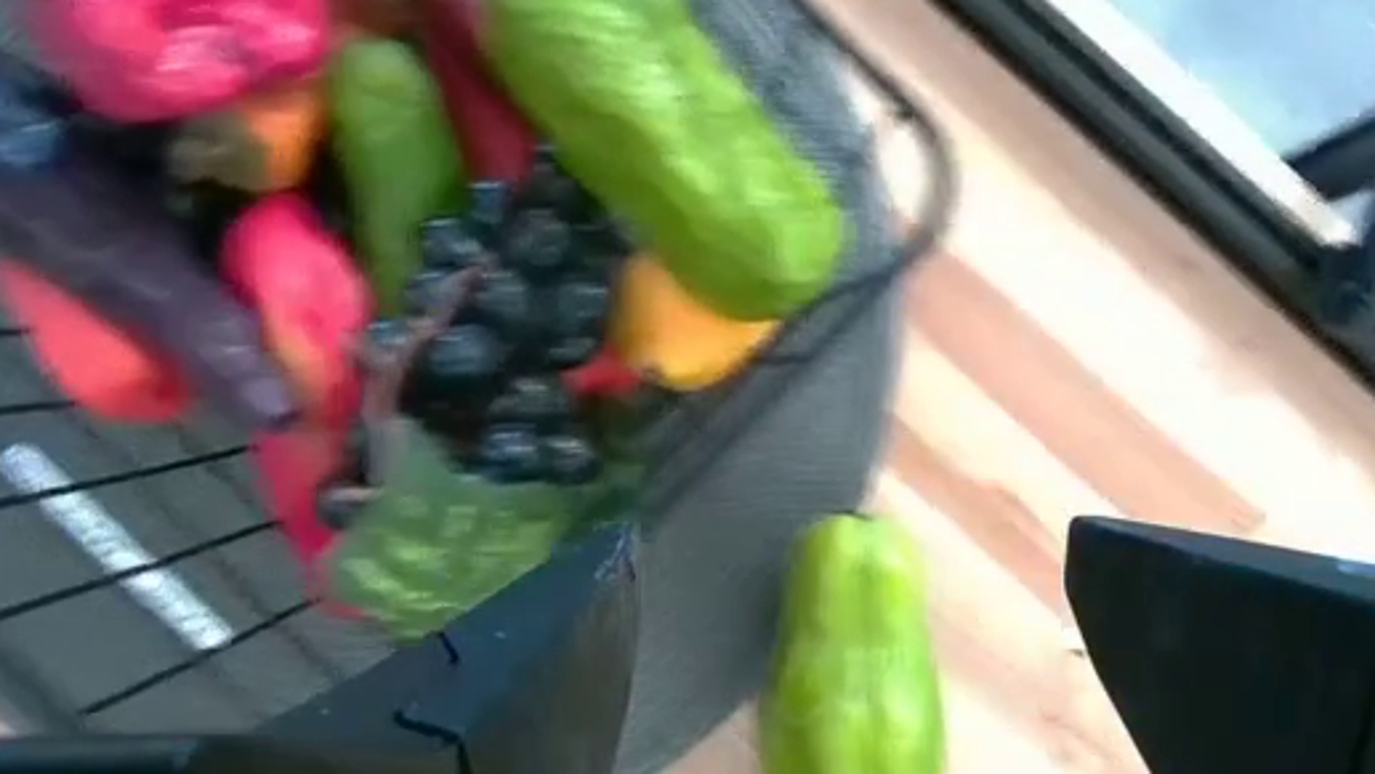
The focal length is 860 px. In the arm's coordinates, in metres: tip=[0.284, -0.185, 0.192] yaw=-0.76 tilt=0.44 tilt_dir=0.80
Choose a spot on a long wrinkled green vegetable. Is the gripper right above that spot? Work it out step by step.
Long wrinkled green vegetable: at (618, 75)
Going straight down, the gripper lands at: (800, 503)
Offset right in the picture ≈ -0.049 m
Offset up in the picture ≈ 0.108 m
Picture right, in the arm's axes = (cos(yaw), sin(yaw)) = (cos(-0.76), sin(-0.76)) = (0.725, -0.689)
Picture up, in the arm's axes = (-sin(yaw), cos(yaw)) = (0.689, 0.725)
Move = offset right × picture right + offset up × picture up = -0.049 × (0.725, -0.689) + 0.108 × (0.689, 0.725) = (0.039, 0.112) m
New position = tip + move = (0.284, -0.185) + (0.039, 0.112) = (0.323, -0.073) m
Distance to move = √(0.039² + 0.112²) = 0.119 m
Lined up (within 0.02 m)? 0.119 ≥ 0.02, so no
